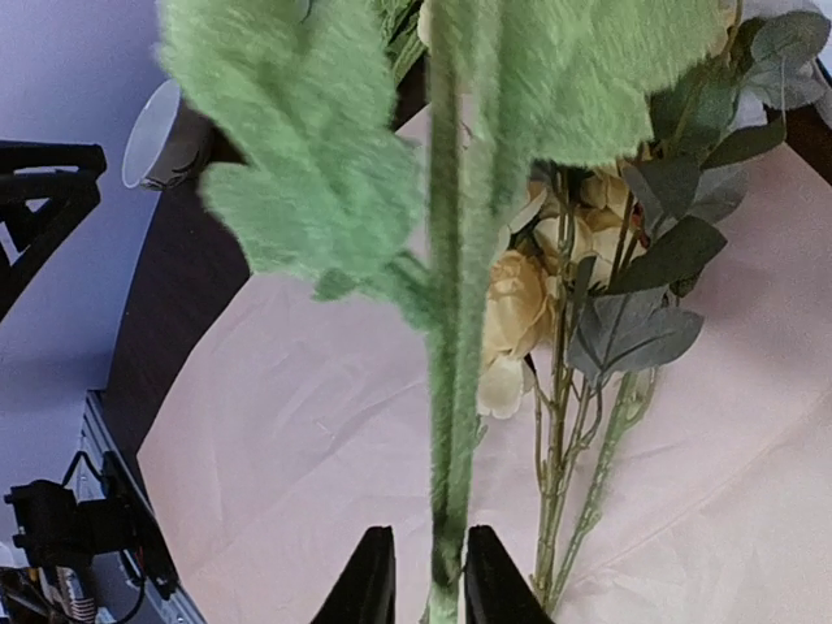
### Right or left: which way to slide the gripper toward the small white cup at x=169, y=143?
left

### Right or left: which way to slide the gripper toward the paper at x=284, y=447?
left

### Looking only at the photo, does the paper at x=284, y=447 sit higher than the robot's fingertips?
yes

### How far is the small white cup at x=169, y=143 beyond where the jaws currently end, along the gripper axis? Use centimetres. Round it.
about 30 centimetres

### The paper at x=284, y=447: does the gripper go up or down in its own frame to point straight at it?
down

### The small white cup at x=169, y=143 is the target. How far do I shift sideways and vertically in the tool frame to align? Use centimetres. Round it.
left by 23 centimetres / up by 9 centimetres

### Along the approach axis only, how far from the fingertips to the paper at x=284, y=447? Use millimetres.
about 158 millimetres

